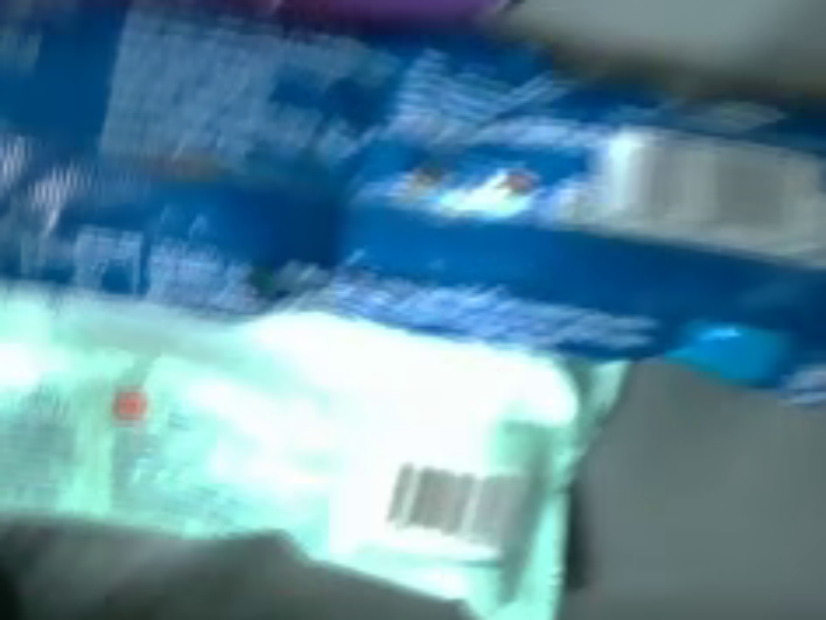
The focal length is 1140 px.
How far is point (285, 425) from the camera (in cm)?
20.0
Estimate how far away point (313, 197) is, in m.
0.18
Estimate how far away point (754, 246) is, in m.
0.20
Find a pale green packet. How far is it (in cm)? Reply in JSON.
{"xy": [379, 443], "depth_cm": 20.1}
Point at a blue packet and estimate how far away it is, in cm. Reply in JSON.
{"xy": [215, 162], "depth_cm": 17.9}
